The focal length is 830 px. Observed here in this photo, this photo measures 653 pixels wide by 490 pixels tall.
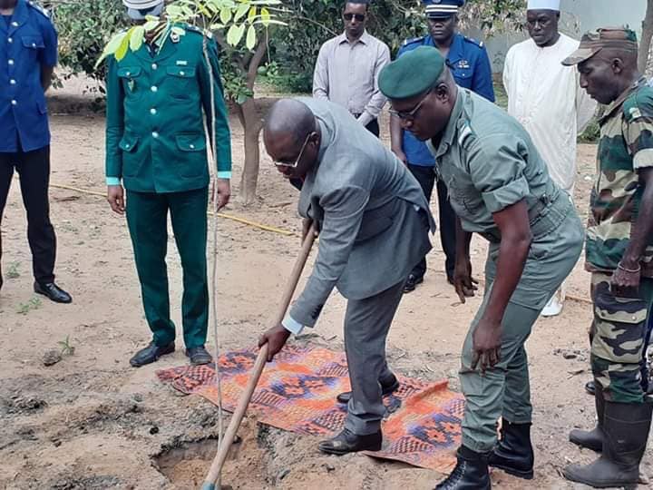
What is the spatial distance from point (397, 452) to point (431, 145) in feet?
4.80

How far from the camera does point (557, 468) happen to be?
3719 millimetres

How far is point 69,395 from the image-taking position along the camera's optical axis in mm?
4359

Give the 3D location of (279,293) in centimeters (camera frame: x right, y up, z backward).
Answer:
(-34, -35, -595)

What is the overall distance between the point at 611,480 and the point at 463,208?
142 centimetres

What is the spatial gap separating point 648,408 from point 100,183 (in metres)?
7.02

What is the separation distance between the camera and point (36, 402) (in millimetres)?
4238

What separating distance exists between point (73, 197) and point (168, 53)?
14.9 feet

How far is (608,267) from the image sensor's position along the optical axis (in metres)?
3.43

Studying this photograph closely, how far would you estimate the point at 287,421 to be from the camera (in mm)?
4074

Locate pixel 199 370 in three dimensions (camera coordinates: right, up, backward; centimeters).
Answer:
(-71, -70, -461)

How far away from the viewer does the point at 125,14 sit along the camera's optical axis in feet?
25.1

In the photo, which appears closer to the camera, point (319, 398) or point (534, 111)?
point (319, 398)

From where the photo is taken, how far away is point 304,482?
356 centimetres

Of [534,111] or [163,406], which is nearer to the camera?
[163,406]

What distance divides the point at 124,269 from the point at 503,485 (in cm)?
381

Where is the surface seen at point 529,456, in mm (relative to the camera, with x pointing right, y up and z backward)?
(878, -917, -3582)

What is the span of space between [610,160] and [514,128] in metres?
0.64

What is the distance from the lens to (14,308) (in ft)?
18.1

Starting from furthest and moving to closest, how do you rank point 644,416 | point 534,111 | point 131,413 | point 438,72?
point 534,111 > point 131,413 > point 644,416 > point 438,72

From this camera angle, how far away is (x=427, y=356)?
16.4 feet

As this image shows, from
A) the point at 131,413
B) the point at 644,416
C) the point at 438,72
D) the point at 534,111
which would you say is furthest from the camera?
the point at 534,111
